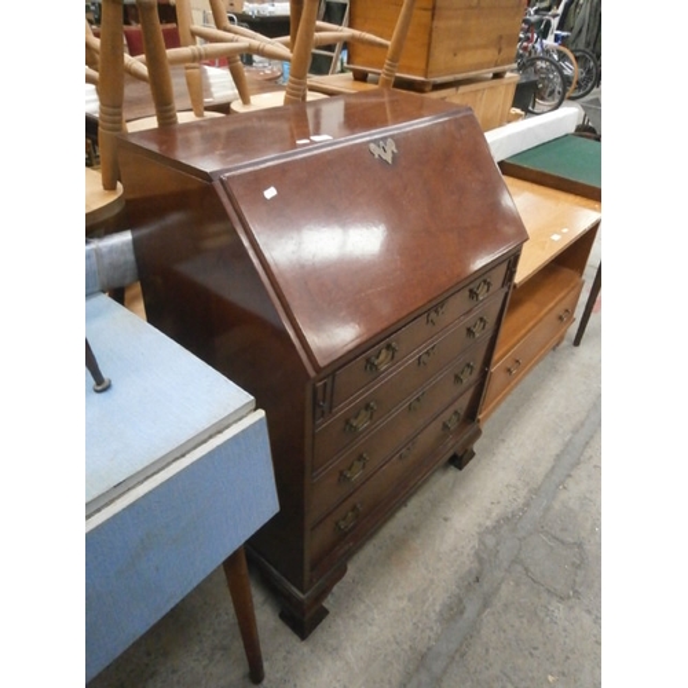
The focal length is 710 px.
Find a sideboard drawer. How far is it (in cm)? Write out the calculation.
Position in the image: (533, 346)
Edge pixels: (483, 406), (582, 282)
Span in pixels = √((582 - 483)² + (406 - 282)²) = 159 px
True span ≈ 51.1 cm
Depth = focal length · true span / span in pixels = 710 · 51.1 / 159 = 228.2 cm
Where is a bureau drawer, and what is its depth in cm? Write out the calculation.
Position in the image: (402, 383)
Edge pixels: (314, 454), (502, 300)
Span in pixels = √((502 - 314)² + (454 - 300)²) = 243 px
True span ≈ 49.7 cm
Depth = focal length · true span / span in pixels = 710 · 49.7 / 243 = 145.2 cm
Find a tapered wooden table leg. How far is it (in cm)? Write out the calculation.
Position in the image: (245, 611)
Edge pixels: (234, 552), (259, 683)
Span in pixels = √((259 - 234)² + (683 - 552)²) = 133 px
True span ≈ 25.8 cm
Depth = focal length · true span / span in pixels = 710 · 25.8 / 133 = 137.7 cm
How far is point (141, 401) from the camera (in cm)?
109.8
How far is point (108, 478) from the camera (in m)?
0.98
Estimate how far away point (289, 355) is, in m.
1.16
